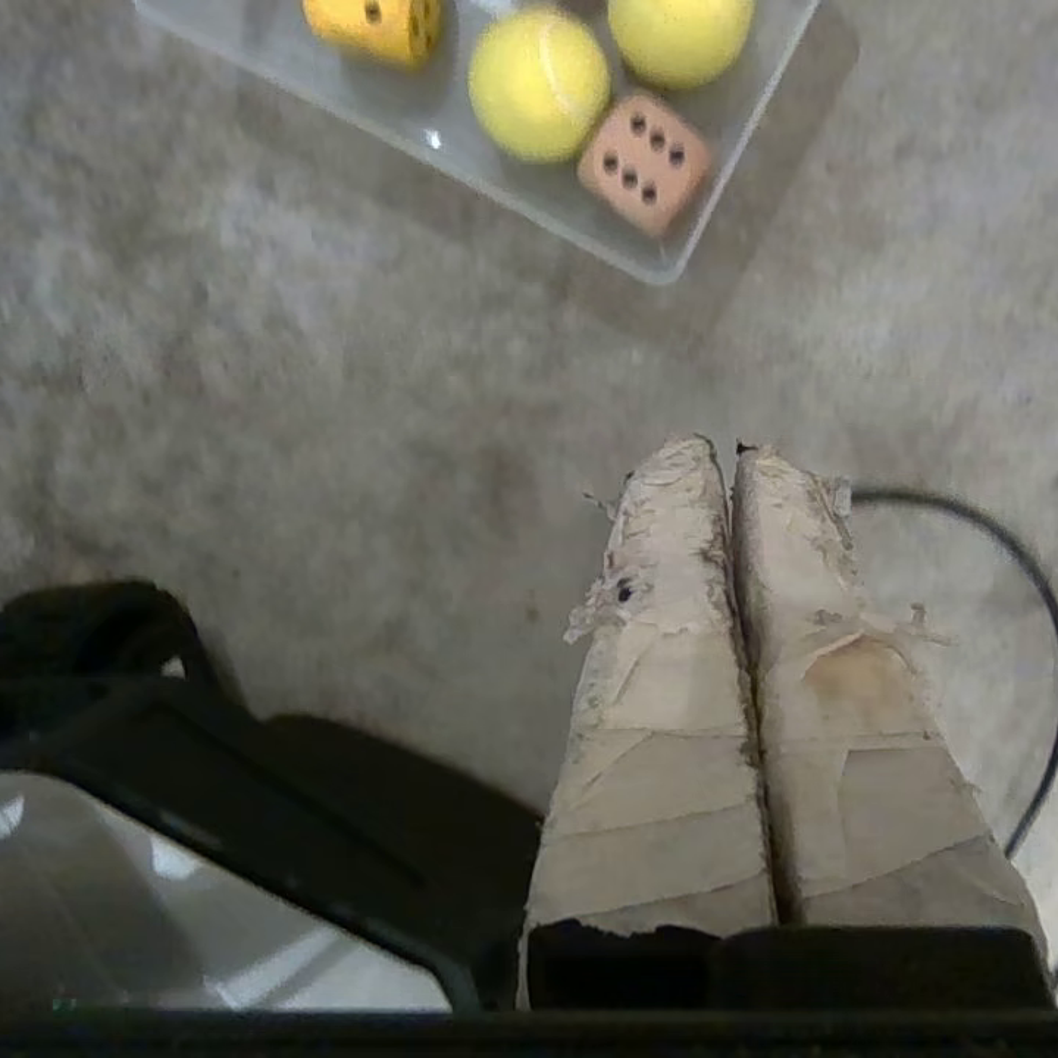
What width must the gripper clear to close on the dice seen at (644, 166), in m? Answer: Around 0.051 metres across.
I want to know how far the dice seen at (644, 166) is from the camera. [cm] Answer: Roughly 42.0 centimetres from the viewpoint.
